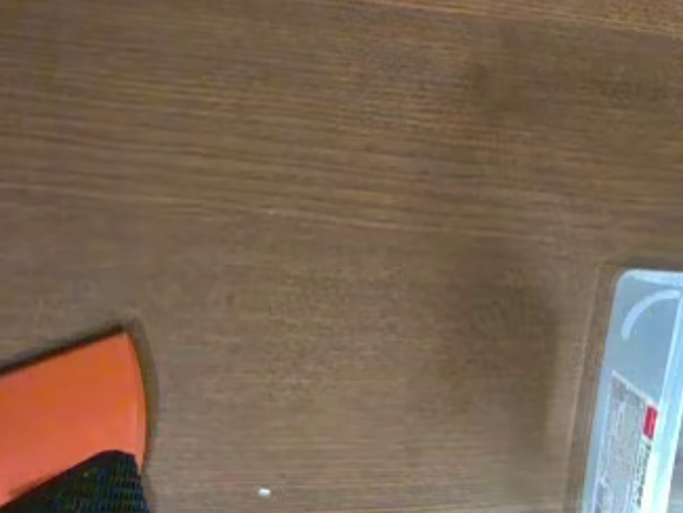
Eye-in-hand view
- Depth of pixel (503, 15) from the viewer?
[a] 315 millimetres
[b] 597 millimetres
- a
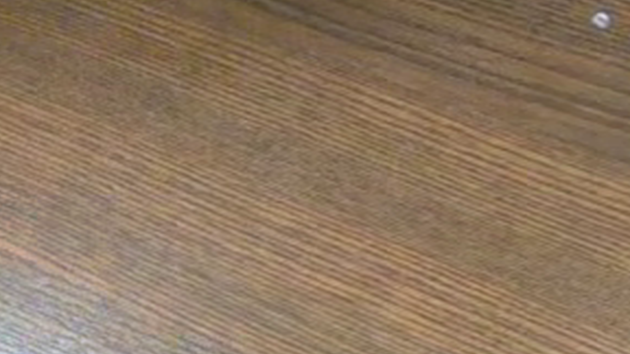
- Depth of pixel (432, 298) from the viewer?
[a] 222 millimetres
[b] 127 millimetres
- a
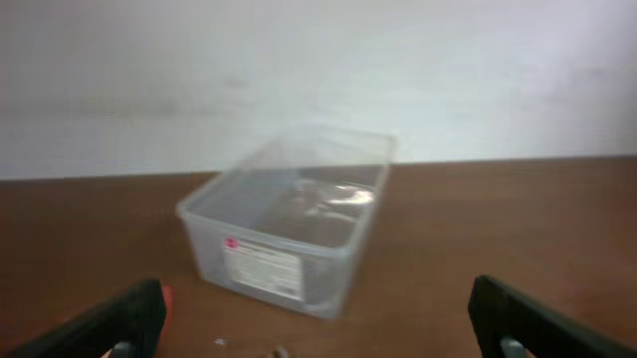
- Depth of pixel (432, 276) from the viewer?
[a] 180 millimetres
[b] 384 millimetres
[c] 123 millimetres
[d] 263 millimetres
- b
